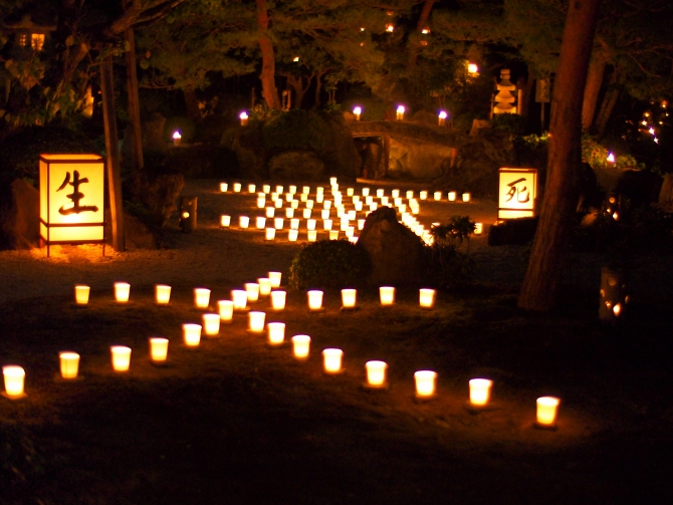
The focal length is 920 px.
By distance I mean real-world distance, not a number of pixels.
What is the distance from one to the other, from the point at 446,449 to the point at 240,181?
1880 cm

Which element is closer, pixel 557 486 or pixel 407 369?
pixel 557 486

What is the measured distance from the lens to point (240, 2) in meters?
25.9

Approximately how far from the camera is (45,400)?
6207 mm

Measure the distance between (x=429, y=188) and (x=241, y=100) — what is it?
1317cm

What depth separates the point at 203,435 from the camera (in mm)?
5649

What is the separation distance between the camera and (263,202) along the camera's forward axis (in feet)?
61.6

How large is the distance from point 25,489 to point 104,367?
2.59 meters

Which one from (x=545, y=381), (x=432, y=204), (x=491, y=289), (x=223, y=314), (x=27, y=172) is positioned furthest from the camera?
(x=432, y=204)

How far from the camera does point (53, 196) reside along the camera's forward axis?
475 inches

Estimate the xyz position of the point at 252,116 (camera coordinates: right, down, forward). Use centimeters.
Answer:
(-243, -392, 2656)

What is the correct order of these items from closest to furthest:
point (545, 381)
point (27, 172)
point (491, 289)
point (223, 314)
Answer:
1. point (545, 381)
2. point (223, 314)
3. point (491, 289)
4. point (27, 172)

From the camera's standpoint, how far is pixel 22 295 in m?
9.82

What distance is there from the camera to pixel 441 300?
9.78 metres

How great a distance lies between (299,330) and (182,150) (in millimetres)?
17794

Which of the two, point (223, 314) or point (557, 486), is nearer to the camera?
point (557, 486)

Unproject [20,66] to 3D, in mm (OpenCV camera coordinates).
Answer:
(-3650, -2147, 10630)

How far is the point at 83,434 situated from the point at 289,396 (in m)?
1.56

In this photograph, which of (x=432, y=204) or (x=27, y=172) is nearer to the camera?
(x=27, y=172)

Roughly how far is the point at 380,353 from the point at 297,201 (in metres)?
12.1

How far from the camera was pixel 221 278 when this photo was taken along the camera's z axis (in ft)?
36.4

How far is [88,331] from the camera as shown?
8.18m

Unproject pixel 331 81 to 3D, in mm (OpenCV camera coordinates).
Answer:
(-146, -5537, 29732)
